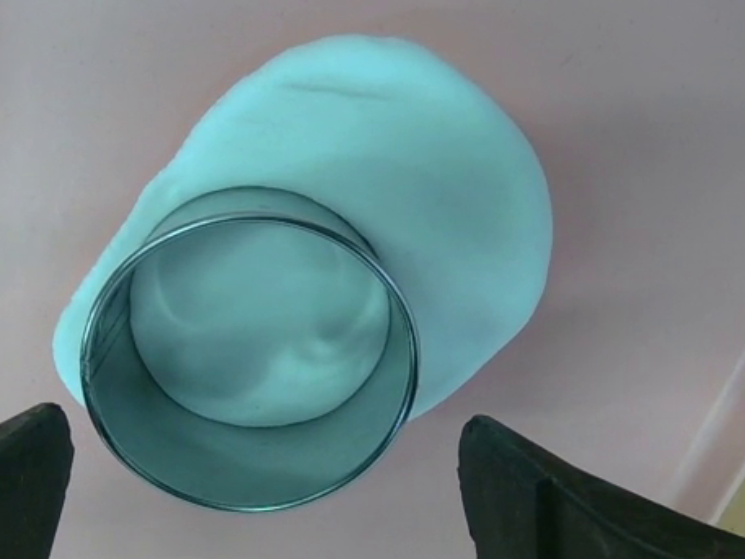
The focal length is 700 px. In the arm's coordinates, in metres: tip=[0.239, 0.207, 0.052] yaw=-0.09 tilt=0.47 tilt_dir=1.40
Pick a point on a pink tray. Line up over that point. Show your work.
Pink tray: pixel (740, 92)
Where the gripper would land: (262, 357)
Offset right in the picture: about 0.110 m
Offset up in the picture: about 0.064 m
Picture right, in the arm's axes = (cos(yaw), sin(yaw)) = (cos(-0.09), sin(-0.09)) = (0.996, -0.090)
Picture up, in the arm's axes = (-sin(yaw), cos(yaw)) = (0.090, 0.996)
Move = offset right * picture right + offset up * picture up = 0.110 * (0.996, -0.090) + 0.064 * (0.090, 0.996) = (0.115, 0.054) m
Goal = tip + move = (0.239, 0.207) + (0.115, 0.054) = (0.354, 0.261) m
Length of the move = sqrt(0.115^2 + 0.054^2) = 0.127 m
Already lined up (within 0.02 m)? 0.127 >= 0.02, so no
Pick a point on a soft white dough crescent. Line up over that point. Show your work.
Soft white dough crescent: pixel (356, 126)
Where the gripper would land: (262, 357)
Offset right in the picture: about 0.022 m
Offset up in the picture: about 0.058 m
Picture right, in the arm's axes = (cos(yaw), sin(yaw)) = (cos(-0.09), sin(-0.09)) = (0.996, -0.090)
Picture up, in the arm's axes = (-sin(yaw), cos(yaw)) = (0.090, 0.996)
Move = offset right * picture right + offset up * picture up = 0.022 * (0.996, -0.090) + 0.058 * (0.090, 0.996) = (0.027, 0.056) m
Goal = tip + move = (0.239, 0.207) + (0.027, 0.056) = (0.266, 0.263) m
Length of the move = sqrt(0.027^2 + 0.056^2) = 0.062 m
Already lined up (within 0.02 m)? 0.062 >= 0.02, so no
